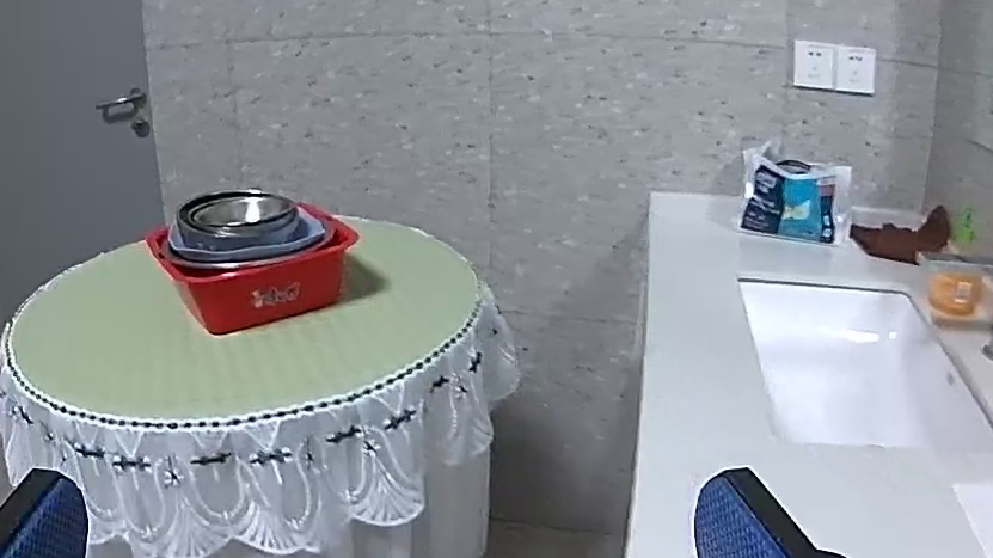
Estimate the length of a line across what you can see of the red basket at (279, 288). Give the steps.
Real size ~ 18.6 cm
Edge pixels: (175, 283), (344, 258)
Size in the image = sqrt((344 - 175)**2 + (283 - 258)**2) = 171 px
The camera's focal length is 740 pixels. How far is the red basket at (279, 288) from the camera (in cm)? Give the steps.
Distance = focal length * real size / size in the image = 740 * 18.6 / 171 = 80.5 cm
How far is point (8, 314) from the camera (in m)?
2.224
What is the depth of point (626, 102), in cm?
133.6
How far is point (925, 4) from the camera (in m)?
1.055
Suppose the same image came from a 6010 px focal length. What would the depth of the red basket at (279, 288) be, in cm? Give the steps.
Distance = focal length * real size / size in the image = 6010 * 18.6 / 171 = 653.7 cm
